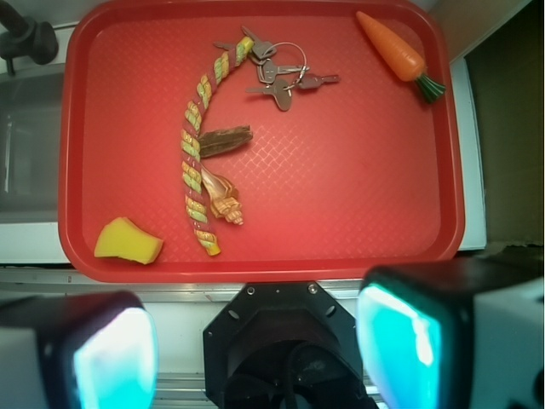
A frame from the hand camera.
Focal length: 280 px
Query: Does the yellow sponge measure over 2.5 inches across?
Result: no
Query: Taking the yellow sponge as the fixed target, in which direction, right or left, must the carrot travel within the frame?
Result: left
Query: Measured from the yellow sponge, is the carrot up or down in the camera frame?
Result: up
